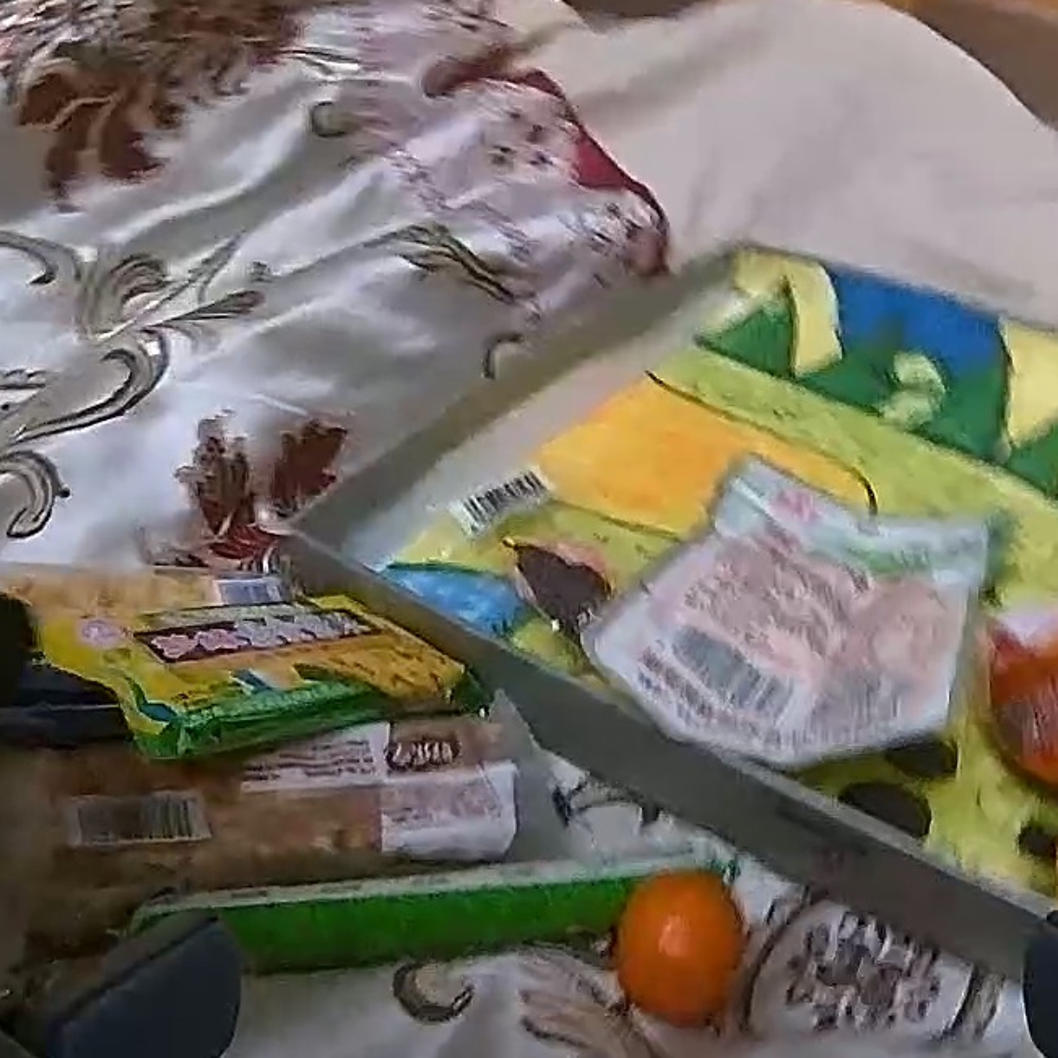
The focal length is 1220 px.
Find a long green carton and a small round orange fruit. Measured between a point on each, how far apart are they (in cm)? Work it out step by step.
Long green carton: at (441, 915), depth ≈ 26.2 cm
Small round orange fruit: at (680, 948), depth ≈ 25.4 cm
Gap across the image ≈ 5.3 cm
Depth gap = 26.2 − 25.4 = 0.8 cm
Total distance = √(gap across the image² + depth gap²) = √(5.3² + 0.8²) = 5.4 cm
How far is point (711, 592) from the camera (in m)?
0.317
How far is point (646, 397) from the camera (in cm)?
46.1
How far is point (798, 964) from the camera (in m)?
0.275
